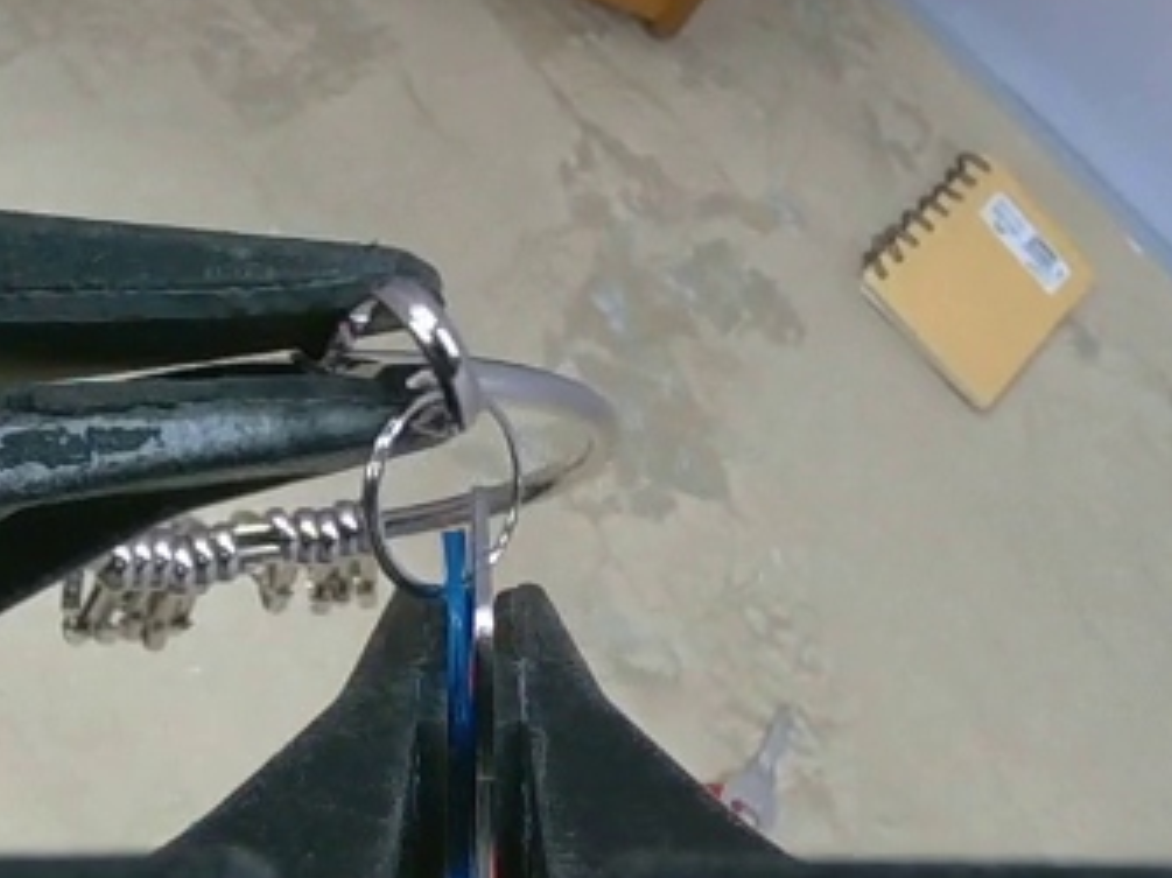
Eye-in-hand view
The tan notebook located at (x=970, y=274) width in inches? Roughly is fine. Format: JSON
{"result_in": 3}
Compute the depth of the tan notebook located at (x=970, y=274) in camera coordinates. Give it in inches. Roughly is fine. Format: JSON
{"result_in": 24}
